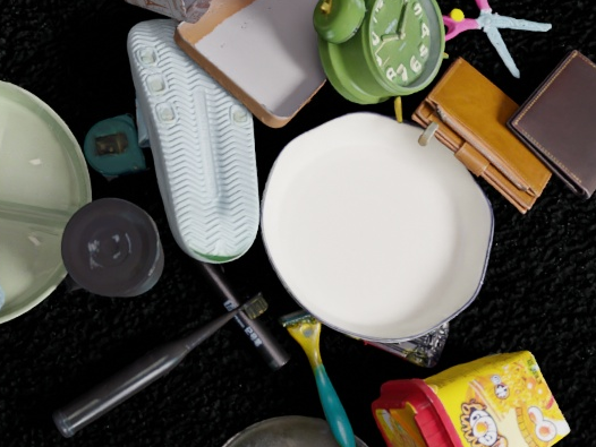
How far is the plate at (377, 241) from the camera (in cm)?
91.5
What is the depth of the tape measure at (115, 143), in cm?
95.3
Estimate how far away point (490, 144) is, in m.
0.911
